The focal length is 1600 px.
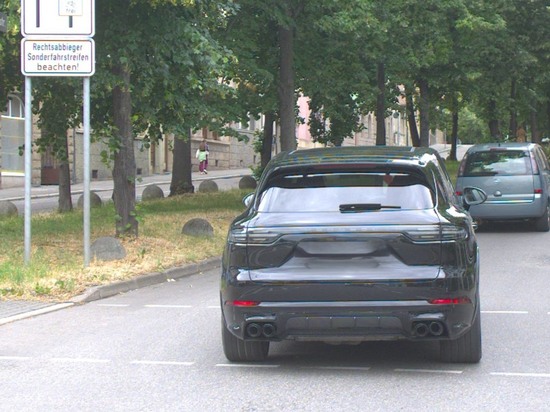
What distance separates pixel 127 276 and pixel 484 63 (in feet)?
81.7

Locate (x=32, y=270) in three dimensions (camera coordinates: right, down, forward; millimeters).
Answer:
(-2837, 757, 18645)

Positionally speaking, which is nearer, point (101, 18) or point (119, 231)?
point (101, 18)

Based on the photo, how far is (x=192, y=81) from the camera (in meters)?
23.7

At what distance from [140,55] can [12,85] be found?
1.90 metres

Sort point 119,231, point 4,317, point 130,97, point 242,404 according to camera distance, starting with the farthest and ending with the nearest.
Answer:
point 119,231
point 130,97
point 4,317
point 242,404

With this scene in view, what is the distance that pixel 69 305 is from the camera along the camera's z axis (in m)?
16.8

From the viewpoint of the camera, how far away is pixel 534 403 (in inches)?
416

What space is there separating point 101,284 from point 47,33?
11.0 feet

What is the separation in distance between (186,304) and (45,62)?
3994 millimetres

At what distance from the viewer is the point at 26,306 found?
54.7ft

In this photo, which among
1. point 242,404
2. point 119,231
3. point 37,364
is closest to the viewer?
point 242,404

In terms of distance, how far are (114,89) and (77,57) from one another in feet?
8.16

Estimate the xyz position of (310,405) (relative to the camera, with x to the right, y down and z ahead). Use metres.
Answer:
(0.23, 1.30, 10.49)

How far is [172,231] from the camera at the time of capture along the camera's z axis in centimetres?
2430

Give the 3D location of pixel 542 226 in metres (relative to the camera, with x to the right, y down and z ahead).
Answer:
(4.99, 0.38, 30.00)

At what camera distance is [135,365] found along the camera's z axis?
12.5 metres

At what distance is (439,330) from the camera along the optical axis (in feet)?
37.3

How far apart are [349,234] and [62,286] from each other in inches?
293

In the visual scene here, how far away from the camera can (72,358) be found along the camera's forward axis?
12.9 m

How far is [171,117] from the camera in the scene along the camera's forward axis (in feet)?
78.5

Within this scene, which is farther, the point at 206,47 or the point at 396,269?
the point at 206,47

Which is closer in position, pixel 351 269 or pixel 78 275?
pixel 351 269
